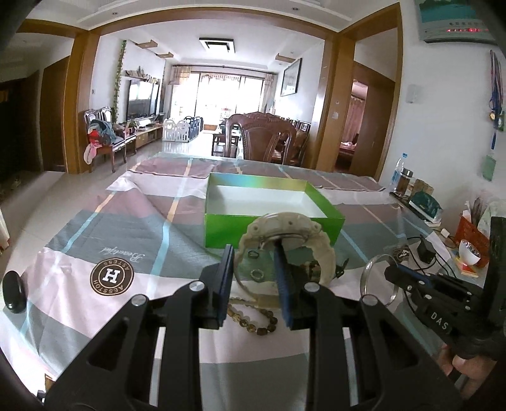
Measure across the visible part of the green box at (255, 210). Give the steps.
True size ≈ 30.2 cm
Edge pixels: (204, 210), (338, 210)
Size in pixels = 338 − 204 = 134 px
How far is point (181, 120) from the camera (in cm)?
459.4
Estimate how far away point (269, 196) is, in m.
0.530
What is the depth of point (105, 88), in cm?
230.1
